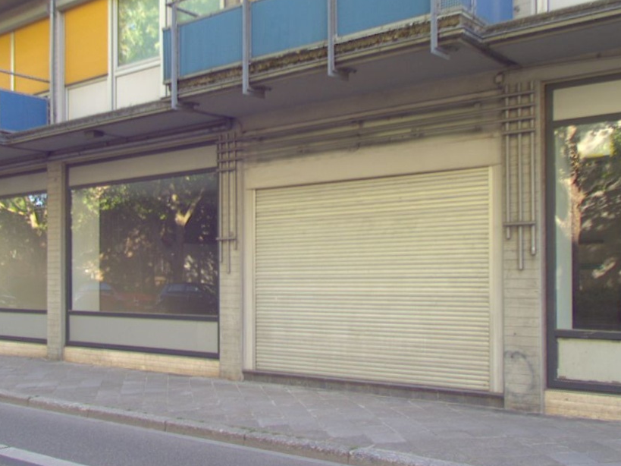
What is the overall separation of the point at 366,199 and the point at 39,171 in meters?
6.66

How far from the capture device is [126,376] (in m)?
11.1

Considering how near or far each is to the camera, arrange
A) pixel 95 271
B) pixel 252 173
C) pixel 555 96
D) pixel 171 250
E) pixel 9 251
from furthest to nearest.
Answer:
pixel 171 250
pixel 9 251
pixel 95 271
pixel 252 173
pixel 555 96

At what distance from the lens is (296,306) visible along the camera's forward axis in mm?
9982

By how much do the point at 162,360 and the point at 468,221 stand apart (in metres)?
5.08

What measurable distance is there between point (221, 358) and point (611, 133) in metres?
5.47

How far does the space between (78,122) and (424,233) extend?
542 cm

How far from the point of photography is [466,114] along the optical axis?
880cm

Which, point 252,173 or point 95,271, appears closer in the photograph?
point 252,173

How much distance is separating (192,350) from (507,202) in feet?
16.3

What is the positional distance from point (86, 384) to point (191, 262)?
36.5ft

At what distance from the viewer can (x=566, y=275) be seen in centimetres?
852

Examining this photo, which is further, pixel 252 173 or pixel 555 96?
pixel 252 173

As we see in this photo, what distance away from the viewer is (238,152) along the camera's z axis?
10481mm

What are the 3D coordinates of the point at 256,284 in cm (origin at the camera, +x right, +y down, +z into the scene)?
(-75, 69, 1034)

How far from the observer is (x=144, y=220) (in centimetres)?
1966

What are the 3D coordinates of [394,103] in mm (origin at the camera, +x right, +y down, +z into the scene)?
(960, -1476, 9260)

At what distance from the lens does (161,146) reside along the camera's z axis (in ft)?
37.4

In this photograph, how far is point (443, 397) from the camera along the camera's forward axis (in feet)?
28.7

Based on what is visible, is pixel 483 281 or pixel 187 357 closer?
pixel 483 281

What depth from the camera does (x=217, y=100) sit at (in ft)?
30.7

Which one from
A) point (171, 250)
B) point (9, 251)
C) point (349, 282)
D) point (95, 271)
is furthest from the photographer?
point (171, 250)

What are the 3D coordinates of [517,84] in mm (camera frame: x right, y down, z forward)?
(2124, -1499, 8373)
